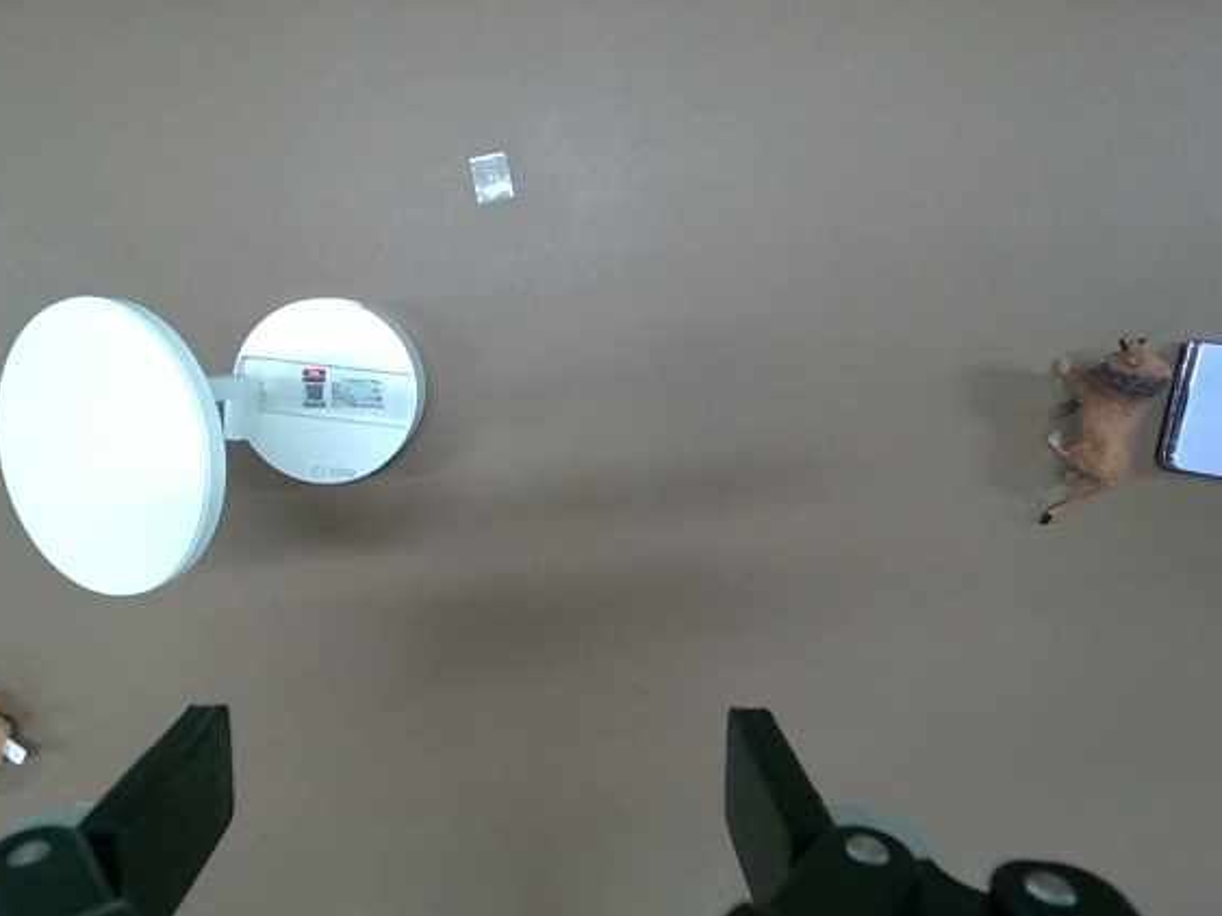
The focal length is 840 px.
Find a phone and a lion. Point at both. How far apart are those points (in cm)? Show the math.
Phone: pixel (1190, 441), depth ≈ 54.6 cm
Lion: pixel (1114, 393), depth ≈ 50.5 cm
Gap in the image plane ≈ 8.4 cm
Depth gap = 54.6 - 50.5 = 4.1 cm
Distance = sqrt(gap in the image plane^2 + depth gap^2) = sqrt(8.4^2 + 4.1^2) = 9.3 cm
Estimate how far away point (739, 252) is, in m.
0.546
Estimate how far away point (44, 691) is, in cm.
58.5
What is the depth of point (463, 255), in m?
0.548
